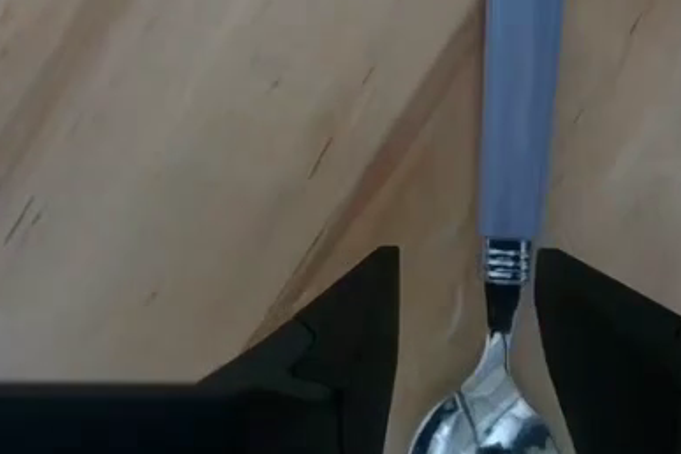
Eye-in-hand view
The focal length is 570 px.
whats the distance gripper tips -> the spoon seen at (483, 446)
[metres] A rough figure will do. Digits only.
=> 0.04
